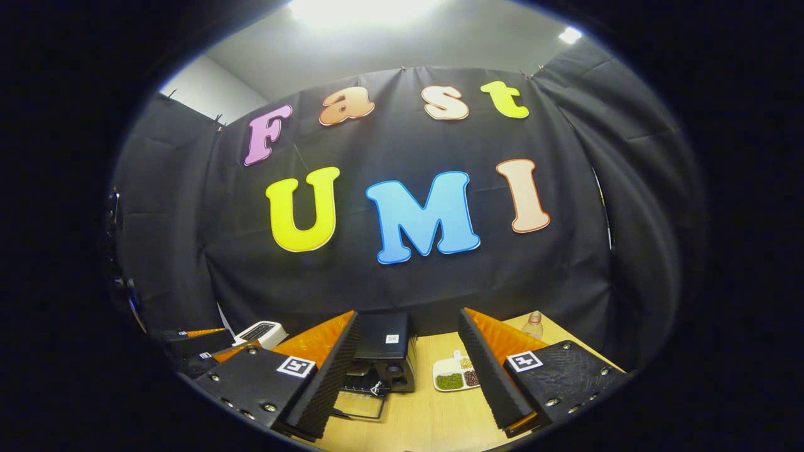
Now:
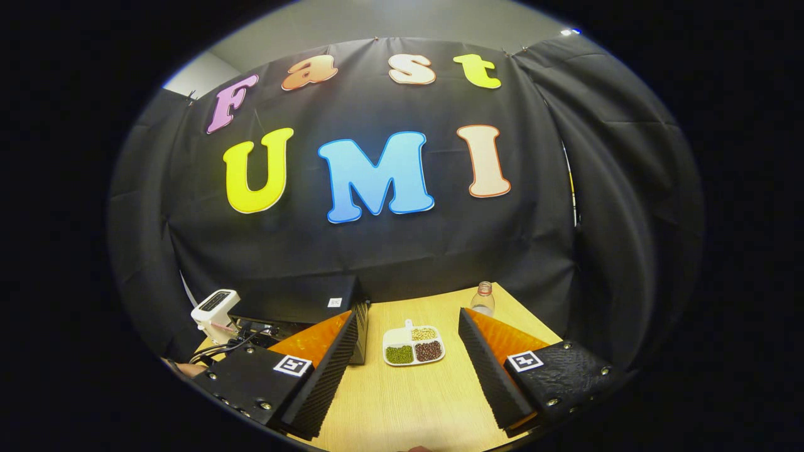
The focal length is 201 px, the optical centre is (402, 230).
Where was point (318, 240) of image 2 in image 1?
[368, 279]
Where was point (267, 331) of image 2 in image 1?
hidden
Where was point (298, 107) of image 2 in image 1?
[339, 144]
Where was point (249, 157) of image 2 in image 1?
[293, 195]
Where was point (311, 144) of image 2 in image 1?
[358, 184]
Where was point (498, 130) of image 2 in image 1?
[534, 163]
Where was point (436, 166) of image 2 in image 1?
[480, 204]
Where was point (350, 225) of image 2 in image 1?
[400, 265]
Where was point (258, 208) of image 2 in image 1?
[307, 248]
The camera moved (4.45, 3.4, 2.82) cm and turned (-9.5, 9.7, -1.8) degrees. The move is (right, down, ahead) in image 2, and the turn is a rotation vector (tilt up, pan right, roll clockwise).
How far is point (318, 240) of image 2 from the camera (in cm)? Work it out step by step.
Same point in image 1: (368, 279)
Lens distortion: too large to triangulate
Depth ≈ 57.8 cm
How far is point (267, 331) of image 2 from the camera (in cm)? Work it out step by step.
Same point in image 1: hidden, so can't triangulate
Depth ≈ 31.8 cm
